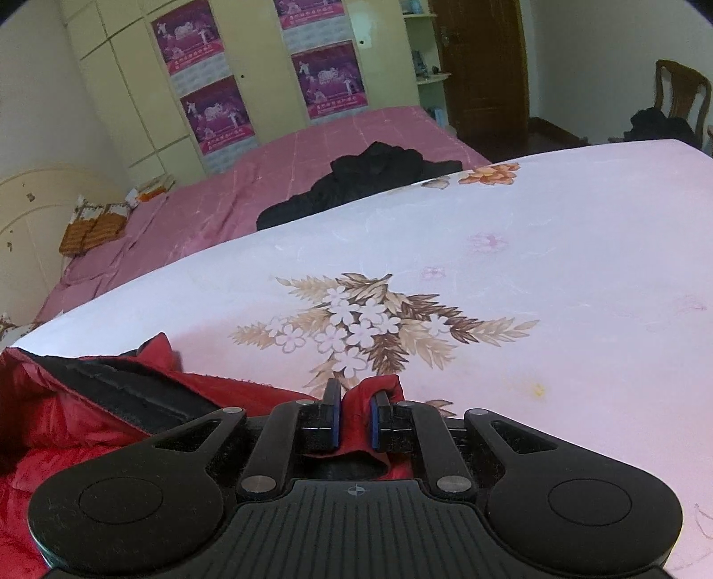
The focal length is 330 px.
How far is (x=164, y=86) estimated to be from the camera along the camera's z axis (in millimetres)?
1449

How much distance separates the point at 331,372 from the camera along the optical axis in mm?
221

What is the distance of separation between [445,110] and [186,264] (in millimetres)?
2546

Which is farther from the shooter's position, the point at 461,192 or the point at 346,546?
the point at 461,192

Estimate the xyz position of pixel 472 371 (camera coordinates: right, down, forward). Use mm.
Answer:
(70, 37, 197)

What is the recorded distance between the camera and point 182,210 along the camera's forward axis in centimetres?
128.1

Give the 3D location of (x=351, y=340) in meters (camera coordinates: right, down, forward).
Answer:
(-0.006, 0.021, 0.236)

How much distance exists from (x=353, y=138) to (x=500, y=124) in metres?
1.859

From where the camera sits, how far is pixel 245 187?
45.06 inches

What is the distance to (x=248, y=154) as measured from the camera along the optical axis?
1.440 metres

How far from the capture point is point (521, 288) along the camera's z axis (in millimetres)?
232

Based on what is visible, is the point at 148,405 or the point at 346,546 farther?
the point at 148,405

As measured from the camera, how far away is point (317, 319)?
0.257 m

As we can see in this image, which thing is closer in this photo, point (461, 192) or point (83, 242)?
point (461, 192)

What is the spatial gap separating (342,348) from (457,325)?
0.265ft

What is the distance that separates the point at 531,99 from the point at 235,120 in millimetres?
2421

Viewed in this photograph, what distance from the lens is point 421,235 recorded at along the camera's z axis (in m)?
0.300

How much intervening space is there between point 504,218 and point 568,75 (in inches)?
102.59

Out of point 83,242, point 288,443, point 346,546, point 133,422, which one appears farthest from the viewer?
point 83,242

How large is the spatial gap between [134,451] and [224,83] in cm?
218.0

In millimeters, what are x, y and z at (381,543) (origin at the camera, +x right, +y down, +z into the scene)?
(4, 39, 46)

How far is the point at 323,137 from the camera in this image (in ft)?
4.412

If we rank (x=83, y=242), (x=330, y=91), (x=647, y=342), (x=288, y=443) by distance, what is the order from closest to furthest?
(x=288, y=443), (x=647, y=342), (x=83, y=242), (x=330, y=91)
